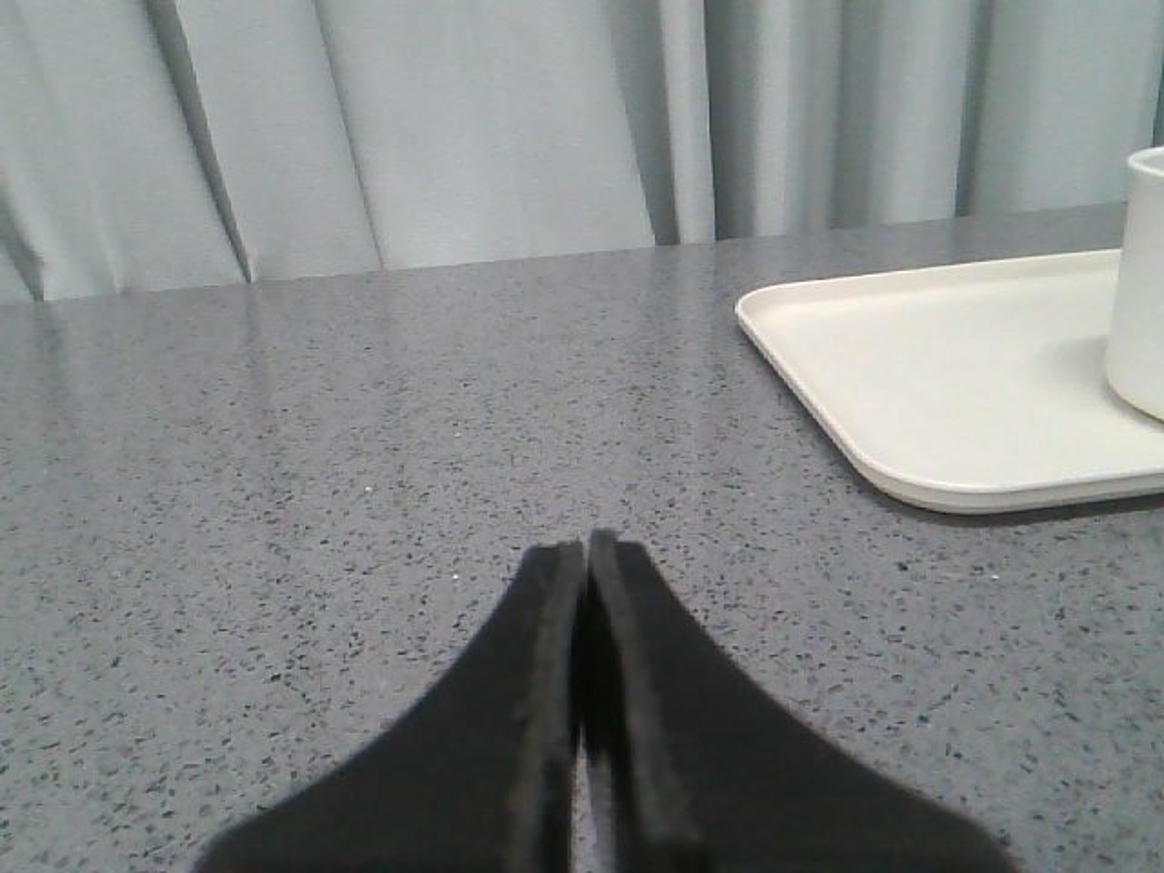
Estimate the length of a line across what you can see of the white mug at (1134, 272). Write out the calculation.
Real size ≈ 9.1 cm
Edge pixels: (1134, 153), (1134, 406)
Apparent size = 406 − 153 = 253 px
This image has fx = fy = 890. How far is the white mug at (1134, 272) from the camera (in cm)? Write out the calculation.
Depth = focal length × real size / apparent size = 890 × 9.1 / 253 = 32.0 cm
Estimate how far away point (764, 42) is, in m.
0.572
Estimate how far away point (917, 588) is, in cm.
24.8
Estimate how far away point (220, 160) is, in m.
0.563
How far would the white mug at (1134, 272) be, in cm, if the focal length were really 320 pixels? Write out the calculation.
Depth = focal length × real size / apparent size = 320 × 9.1 / 253 = 11.5 cm
